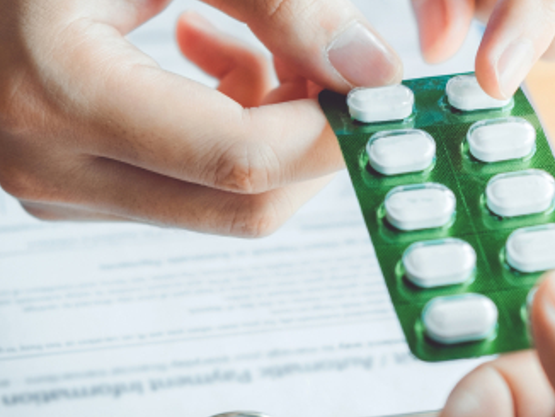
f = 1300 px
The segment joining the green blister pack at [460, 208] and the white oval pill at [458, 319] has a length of 41 mm.
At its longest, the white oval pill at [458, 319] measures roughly 19 mm.
